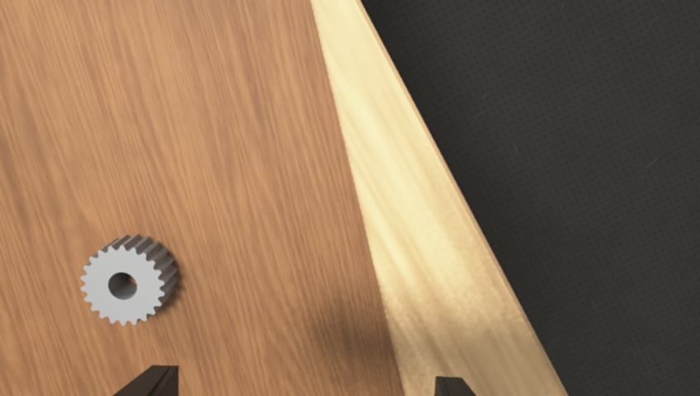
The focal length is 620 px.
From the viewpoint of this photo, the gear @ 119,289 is 0.284 metres away.
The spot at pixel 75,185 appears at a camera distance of 0.286 metres.
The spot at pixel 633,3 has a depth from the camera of 0.840 metres.
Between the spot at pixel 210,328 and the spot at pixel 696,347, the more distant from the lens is the spot at pixel 696,347.
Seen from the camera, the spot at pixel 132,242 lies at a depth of 0.281 metres.
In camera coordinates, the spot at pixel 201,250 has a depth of 0.292 metres.
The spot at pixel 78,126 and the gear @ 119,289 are 0.076 metres apart.
